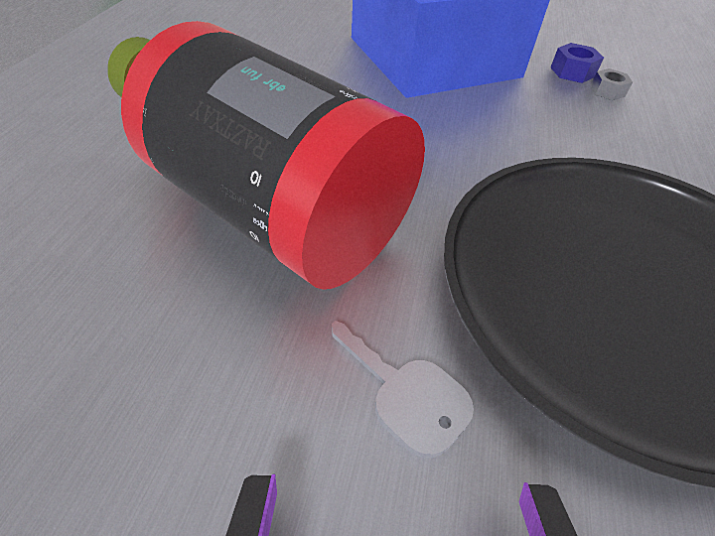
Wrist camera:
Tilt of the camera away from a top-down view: 41°
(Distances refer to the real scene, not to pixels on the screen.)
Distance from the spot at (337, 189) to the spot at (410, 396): 7.0 centimeters
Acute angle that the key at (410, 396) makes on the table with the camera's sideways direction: 45°
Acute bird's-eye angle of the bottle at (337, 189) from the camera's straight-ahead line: 53°
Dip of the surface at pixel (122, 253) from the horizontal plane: 0°
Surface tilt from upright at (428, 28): 0°
